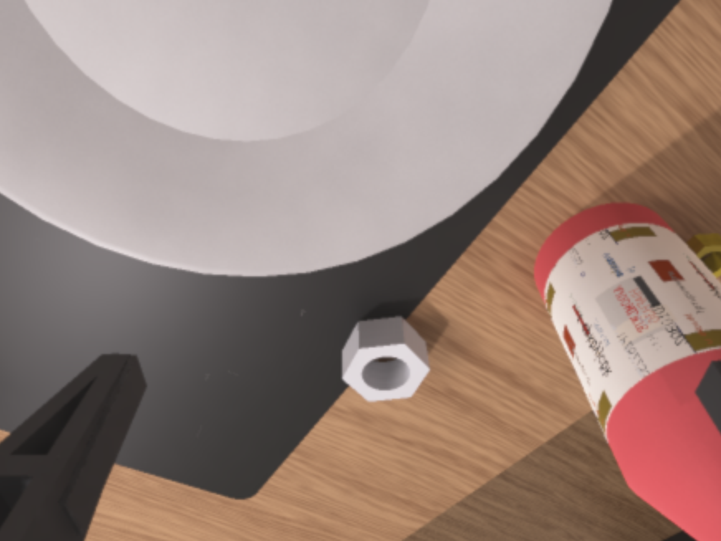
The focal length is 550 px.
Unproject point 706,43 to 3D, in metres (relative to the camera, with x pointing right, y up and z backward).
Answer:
(0.108, 0.070, -0.172)

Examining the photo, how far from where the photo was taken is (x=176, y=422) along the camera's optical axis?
0.890 ft

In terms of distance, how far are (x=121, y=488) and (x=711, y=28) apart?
33.7cm

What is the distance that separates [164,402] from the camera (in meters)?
0.263

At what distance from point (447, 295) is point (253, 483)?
0.530 ft

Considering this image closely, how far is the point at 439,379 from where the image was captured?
0.258 meters

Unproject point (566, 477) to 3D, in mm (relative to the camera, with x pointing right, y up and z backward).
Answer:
(536, -538, -1426)

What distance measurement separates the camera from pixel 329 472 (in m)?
0.299

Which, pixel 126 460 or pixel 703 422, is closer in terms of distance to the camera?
pixel 703 422

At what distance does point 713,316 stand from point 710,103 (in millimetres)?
77

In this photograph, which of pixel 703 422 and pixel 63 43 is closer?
pixel 703 422

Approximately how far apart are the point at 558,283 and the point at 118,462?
239mm

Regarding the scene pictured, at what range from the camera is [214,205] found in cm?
18.8

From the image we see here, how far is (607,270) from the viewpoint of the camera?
0.589 feet

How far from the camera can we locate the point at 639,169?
0.197m

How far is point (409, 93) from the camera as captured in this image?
172 mm

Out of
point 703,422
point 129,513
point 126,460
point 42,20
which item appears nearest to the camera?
point 703,422
